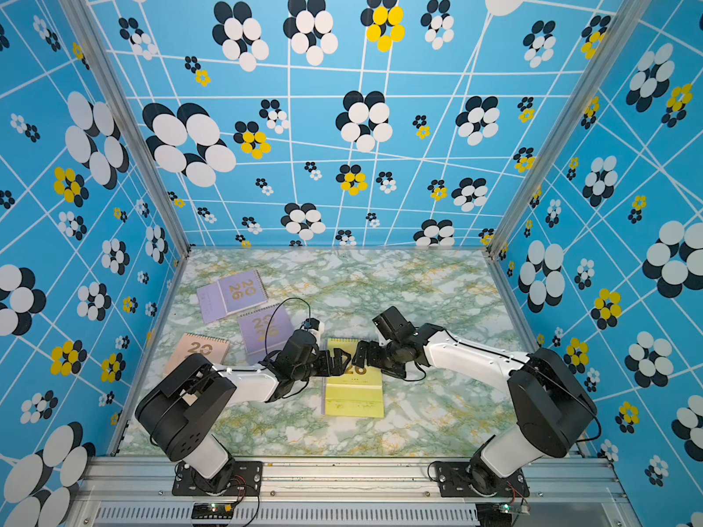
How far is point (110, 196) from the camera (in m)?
0.851
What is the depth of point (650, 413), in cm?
68.2
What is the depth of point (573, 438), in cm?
44.6
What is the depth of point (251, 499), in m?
0.730
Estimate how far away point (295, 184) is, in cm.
107.1
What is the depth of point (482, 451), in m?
0.646
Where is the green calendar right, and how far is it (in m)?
(358, 391), 0.871 m
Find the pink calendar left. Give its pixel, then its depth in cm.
(214, 349), 95.8 cm
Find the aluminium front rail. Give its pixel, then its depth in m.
(296, 491), 0.745 m
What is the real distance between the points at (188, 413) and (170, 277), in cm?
83.0
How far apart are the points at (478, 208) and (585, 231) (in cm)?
34.5
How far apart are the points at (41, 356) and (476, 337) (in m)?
1.089
